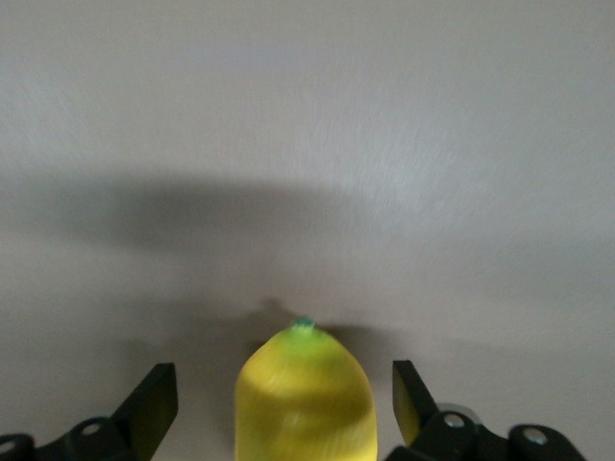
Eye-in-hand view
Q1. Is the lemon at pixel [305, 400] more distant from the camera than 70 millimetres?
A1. yes

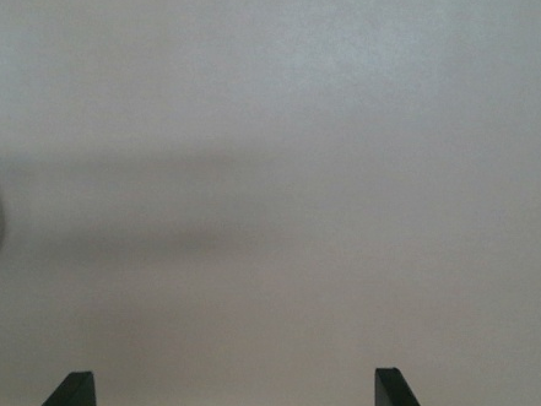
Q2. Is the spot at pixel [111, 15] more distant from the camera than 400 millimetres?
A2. yes

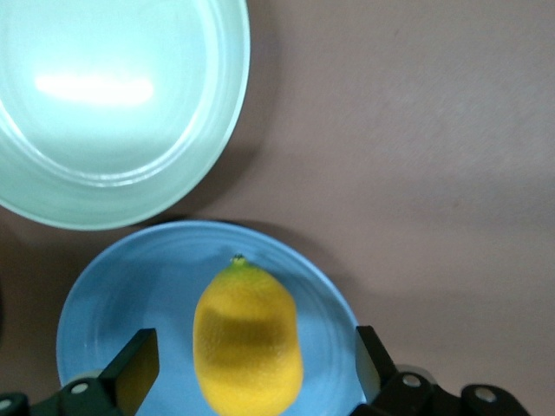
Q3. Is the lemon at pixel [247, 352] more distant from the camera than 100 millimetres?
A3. yes

